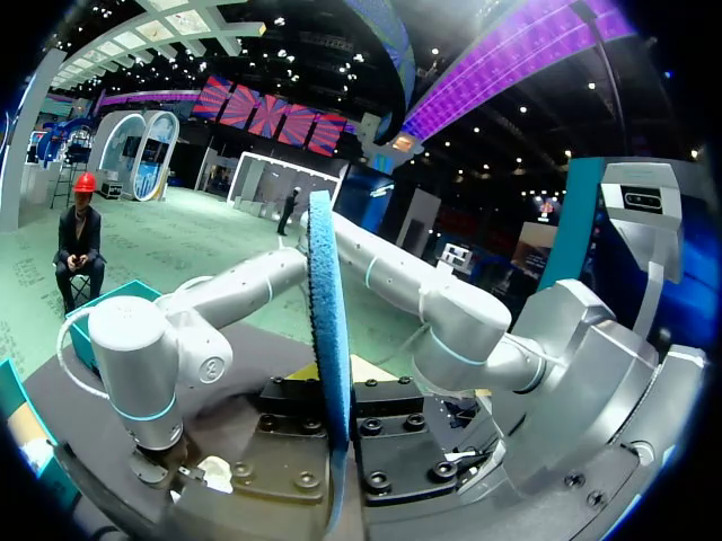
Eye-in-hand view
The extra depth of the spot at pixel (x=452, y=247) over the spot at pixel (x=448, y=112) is 6.1 feet.
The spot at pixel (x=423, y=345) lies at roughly 1.2 feet from the camera.
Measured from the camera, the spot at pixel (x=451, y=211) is 20.4 feet away.
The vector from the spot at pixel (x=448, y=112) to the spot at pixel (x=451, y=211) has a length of 9.4 feet.
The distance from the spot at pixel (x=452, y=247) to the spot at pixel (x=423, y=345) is 20.3 feet.
